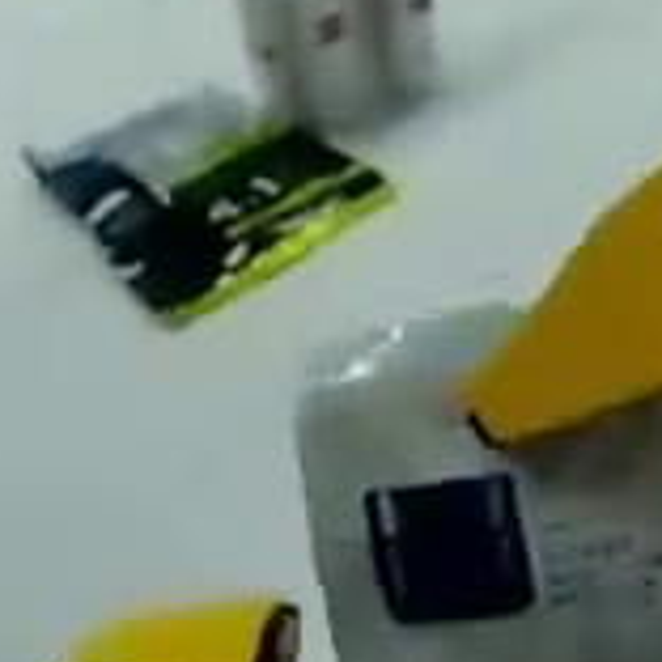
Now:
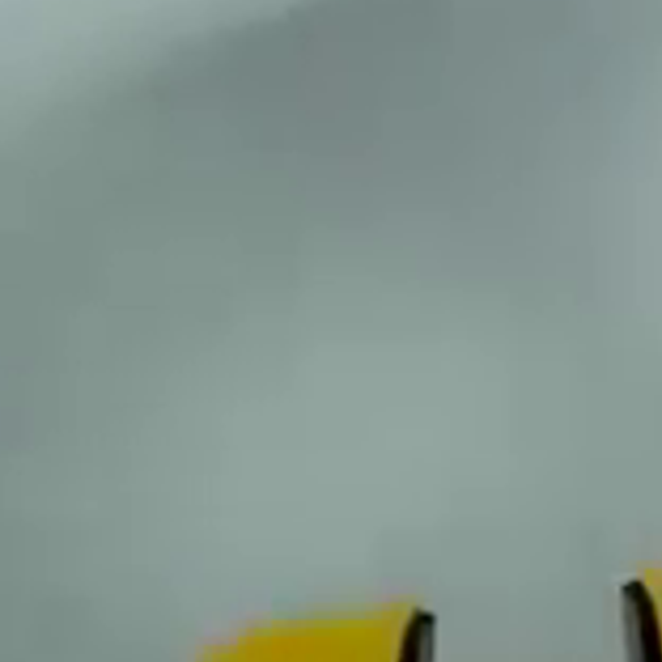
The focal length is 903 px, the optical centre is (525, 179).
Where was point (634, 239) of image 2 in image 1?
hidden
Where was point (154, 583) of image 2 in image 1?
out of view
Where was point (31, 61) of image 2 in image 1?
out of view
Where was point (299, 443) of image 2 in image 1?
out of view
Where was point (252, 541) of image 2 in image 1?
out of view
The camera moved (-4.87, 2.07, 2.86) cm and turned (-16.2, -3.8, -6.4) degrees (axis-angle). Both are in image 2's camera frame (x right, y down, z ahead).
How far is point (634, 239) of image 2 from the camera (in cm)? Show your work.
In image 1: hidden, so can't triangulate
Depth by eye ≈ 22.0 cm
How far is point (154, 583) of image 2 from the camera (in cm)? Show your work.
In image 1: out of view, so can't triangulate
Depth by eye ≈ 16.2 cm
